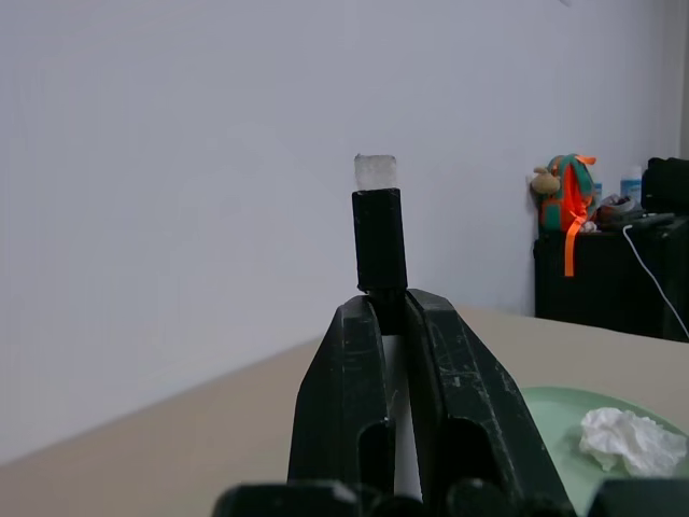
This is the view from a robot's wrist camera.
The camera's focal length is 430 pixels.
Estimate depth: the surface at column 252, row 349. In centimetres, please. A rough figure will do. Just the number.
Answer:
65
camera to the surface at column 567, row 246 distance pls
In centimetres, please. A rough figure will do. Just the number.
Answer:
108
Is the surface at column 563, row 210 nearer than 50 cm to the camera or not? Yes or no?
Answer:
No.
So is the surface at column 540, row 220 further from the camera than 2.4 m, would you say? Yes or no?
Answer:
No.
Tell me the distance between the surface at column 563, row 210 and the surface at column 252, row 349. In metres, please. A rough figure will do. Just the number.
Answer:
0.86
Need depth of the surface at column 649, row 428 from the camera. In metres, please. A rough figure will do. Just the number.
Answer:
0.37
